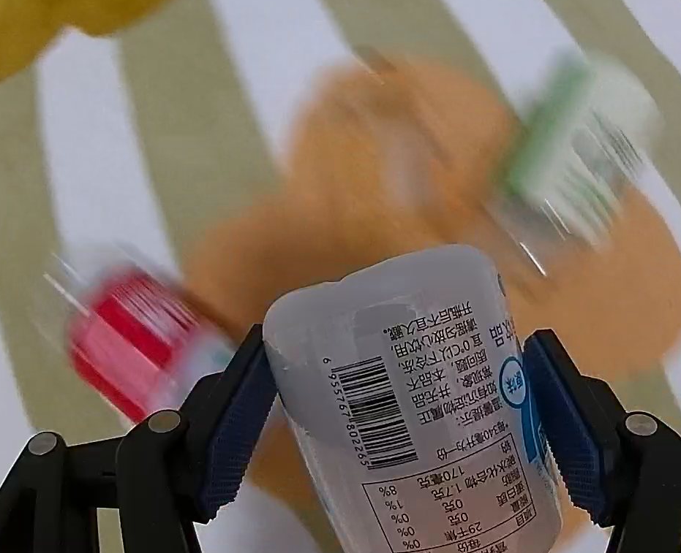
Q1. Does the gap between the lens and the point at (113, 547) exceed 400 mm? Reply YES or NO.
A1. NO.

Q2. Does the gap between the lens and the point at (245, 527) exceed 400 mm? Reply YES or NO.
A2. NO.

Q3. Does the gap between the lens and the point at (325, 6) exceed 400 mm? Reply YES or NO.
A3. NO.

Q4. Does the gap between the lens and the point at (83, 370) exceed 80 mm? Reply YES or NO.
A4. YES.

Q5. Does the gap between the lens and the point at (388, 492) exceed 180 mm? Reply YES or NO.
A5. NO.

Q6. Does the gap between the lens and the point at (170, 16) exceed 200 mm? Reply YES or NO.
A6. YES.

